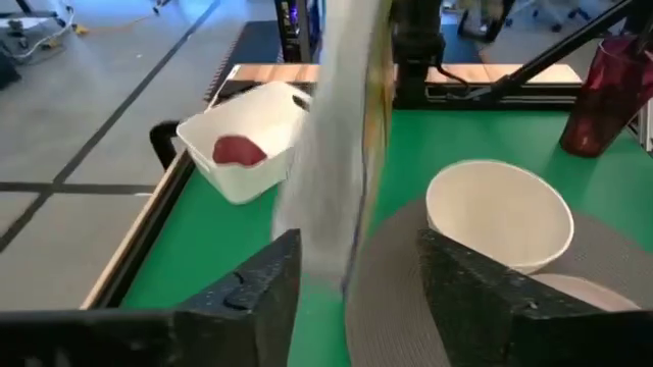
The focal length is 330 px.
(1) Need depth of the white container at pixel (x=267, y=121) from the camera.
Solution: roughly 0.576 m
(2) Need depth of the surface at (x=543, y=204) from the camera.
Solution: roughly 0.382 m
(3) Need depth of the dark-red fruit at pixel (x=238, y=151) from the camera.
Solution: roughly 0.465 m
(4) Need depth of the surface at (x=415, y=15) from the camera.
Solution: roughly 0.530 m
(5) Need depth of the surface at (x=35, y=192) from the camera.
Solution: roughly 1.704 m
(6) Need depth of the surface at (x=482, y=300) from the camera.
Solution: roughly 0.069 m
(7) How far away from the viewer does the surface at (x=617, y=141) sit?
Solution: roughly 0.538 m
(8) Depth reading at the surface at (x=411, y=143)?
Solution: roughly 0.557 m
